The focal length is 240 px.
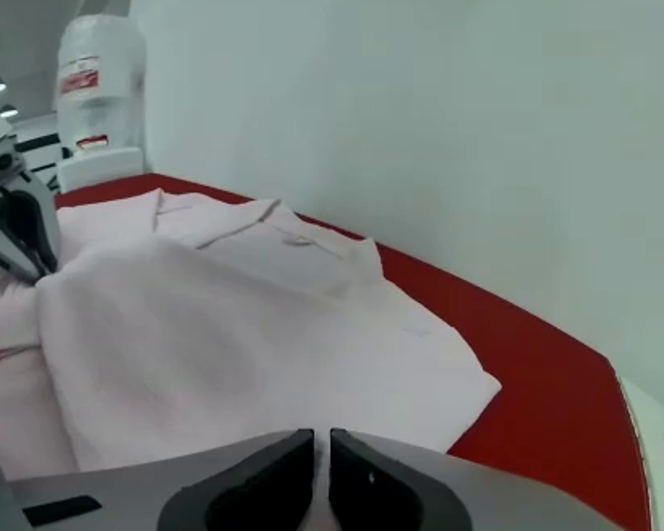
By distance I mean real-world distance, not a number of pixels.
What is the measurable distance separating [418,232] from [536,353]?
0.206 meters

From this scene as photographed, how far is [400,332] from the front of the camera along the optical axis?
170mm

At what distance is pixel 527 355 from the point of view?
0.616 feet

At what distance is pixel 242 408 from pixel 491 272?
1.037ft

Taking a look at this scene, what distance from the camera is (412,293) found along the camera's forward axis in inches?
9.79

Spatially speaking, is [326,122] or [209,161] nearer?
[326,122]

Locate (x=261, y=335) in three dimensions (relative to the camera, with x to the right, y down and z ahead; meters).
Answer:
(-0.044, 0.044, 0.146)

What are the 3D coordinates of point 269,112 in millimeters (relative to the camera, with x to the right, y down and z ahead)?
(-107, -277, 411)

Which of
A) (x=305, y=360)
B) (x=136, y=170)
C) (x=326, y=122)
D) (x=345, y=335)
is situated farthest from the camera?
(x=136, y=170)

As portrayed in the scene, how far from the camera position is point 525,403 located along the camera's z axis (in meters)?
0.137

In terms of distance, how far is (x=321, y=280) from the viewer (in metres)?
0.224

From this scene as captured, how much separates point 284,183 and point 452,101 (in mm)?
291

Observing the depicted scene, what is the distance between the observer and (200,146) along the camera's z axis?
0.544 meters

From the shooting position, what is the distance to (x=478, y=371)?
14.4cm

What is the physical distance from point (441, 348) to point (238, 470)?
0.496ft

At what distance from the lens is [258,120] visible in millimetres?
431

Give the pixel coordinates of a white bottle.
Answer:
[99, 94]

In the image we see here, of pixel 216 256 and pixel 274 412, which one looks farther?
pixel 216 256
